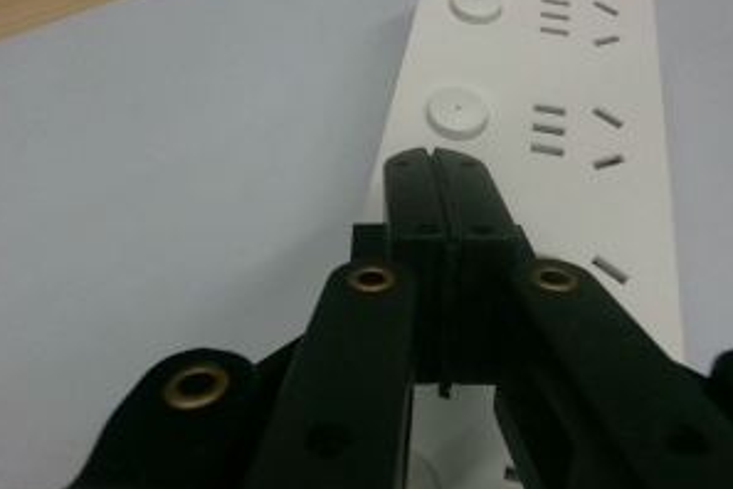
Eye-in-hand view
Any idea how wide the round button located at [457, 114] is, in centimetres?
Roughly 1.4 centimetres.
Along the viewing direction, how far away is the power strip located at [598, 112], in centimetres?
Roughly 13.2 centimetres.
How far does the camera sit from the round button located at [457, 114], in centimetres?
Roughly 12.9 centimetres.
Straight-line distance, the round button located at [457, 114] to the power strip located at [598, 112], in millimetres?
Roughly 35 millimetres.
